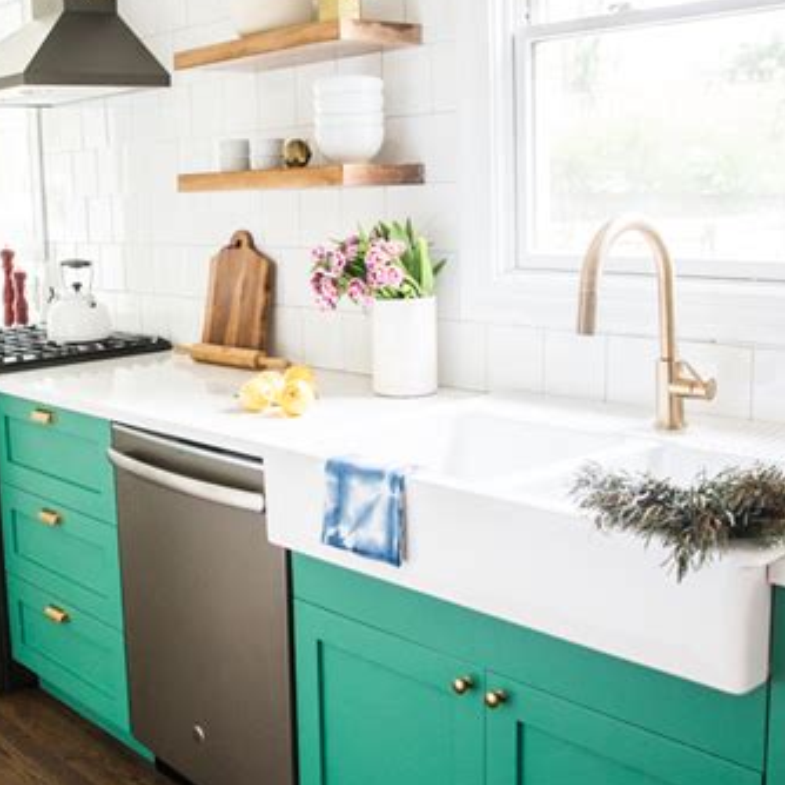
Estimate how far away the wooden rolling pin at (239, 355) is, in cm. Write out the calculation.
Endpoints: (177, 350), (288, 366)
Physical size ≈ 31.1 cm
Size in the image = √((288 - 177)² + (366 - 350)²) = 112 px
Focal length ≈ 1190 px
Depth = focal length · physical size / size in the image = 1190 · 31.1 / 112 = 330.4 cm
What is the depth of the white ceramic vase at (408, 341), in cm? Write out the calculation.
Endpoints: (403, 298), (403, 398)
Physical size ≈ 22.7 cm
Size in the image = 398 - 298 = 100 px
Depth = focal length · physical size / size in the image = 1190 · 22.7 / 100 = 270.1 cm
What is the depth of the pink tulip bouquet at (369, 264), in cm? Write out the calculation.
Endpoints: (310, 275), (444, 260)
Physical size ≈ 31.2 cm
Size in the image = √((444 - 310)² + (275 - 260)²) = 135 px
Depth = focal length · physical size / size in the image = 1190 · 31.2 / 135 = 275.0 cm
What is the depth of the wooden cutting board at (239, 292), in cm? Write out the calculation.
Endpoints: (250, 232), (236, 349)
Physical size ≈ 33.5 cm
Size in the image = √((250 - 236)² + (349 - 232)²) = 118 px
Depth = focal length · physical size / size in the image = 1190 · 33.5 / 118 = 337.8 cm
